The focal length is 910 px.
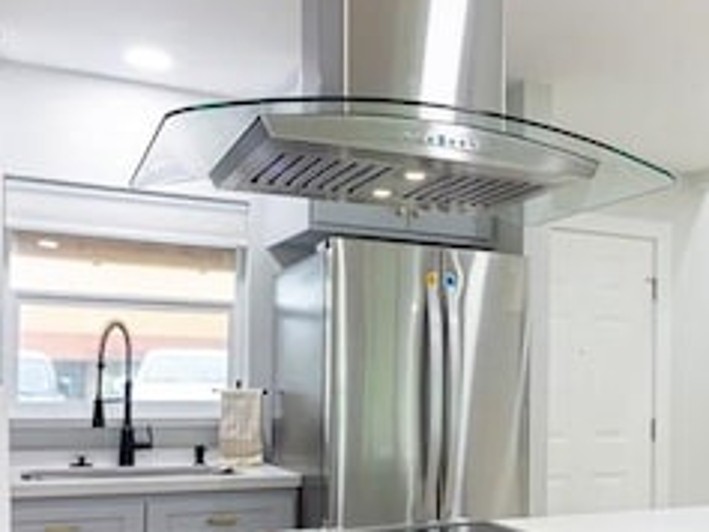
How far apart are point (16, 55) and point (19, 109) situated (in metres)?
0.21

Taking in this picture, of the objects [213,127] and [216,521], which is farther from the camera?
[216,521]

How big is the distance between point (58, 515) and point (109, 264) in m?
1.27

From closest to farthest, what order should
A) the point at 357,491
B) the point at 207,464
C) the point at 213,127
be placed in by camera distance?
the point at 213,127 < the point at 357,491 < the point at 207,464

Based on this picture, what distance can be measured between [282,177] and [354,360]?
1508mm

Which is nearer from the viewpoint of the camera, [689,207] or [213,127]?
[213,127]

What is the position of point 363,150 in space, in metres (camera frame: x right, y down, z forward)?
(0.03, -0.19, 1.60)

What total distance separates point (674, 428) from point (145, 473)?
278cm

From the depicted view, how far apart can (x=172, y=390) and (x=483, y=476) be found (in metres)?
1.49

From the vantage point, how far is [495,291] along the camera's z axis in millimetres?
3364

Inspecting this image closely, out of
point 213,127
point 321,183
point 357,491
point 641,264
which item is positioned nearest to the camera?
point 213,127

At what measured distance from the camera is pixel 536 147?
1574mm

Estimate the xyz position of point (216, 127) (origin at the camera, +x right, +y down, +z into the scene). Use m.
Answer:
(-0.20, -0.20, 1.52)

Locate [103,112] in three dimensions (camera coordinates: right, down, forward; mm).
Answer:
(-953, -576, 3998)

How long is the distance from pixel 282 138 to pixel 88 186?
2620 mm

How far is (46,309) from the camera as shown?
13.0 ft

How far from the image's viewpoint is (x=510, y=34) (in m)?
3.22

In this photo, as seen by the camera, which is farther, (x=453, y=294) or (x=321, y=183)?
(x=453, y=294)

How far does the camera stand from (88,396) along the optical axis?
3931 mm

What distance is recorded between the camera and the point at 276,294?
13.1 ft

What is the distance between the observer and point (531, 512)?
3.60 metres

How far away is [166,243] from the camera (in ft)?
13.5

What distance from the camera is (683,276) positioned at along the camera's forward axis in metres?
4.79
